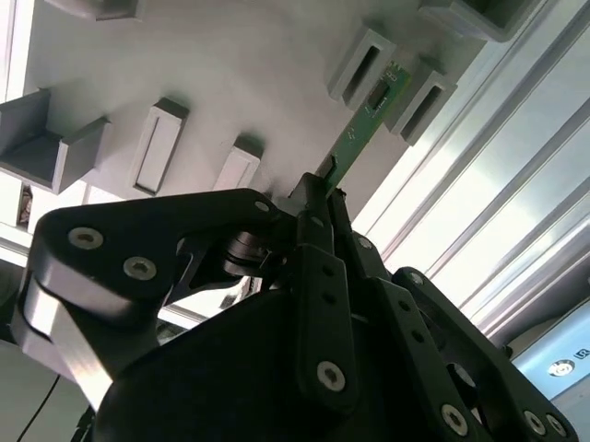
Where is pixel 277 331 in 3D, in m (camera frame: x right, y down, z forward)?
(-0.003, 0.024, 0.079)

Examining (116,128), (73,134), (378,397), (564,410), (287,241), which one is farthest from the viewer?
(564,410)

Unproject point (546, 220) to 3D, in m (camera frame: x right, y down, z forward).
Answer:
(0.168, 0.001, 0.240)

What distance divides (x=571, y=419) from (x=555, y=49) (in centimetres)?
29.3

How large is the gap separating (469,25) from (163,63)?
5.79 inches

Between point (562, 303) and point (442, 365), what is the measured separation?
0.265m

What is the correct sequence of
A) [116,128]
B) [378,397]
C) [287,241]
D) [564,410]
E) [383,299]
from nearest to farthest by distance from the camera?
1. [378,397]
2. [383,299]
3. [287,241]
4. [116,128]
5. [564,410]

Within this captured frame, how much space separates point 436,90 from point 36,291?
17.6 centimetres

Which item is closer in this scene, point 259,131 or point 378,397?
point 378,397

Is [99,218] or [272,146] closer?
[99,218]

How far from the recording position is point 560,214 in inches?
9.35

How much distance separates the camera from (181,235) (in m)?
0.089

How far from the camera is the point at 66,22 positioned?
182 mm

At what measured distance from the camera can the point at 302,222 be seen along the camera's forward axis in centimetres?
11.8

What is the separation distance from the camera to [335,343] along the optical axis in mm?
72

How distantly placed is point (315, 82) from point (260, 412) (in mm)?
170

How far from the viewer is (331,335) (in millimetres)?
74

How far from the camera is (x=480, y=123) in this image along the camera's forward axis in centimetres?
20.8

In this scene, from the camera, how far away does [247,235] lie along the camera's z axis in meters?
0.109

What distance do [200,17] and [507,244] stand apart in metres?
0.238

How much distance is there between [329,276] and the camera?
0.092m

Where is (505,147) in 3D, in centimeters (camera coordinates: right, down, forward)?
(12.6, -4.2, 21.5)

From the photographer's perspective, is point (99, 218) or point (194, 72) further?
point (194, 72)
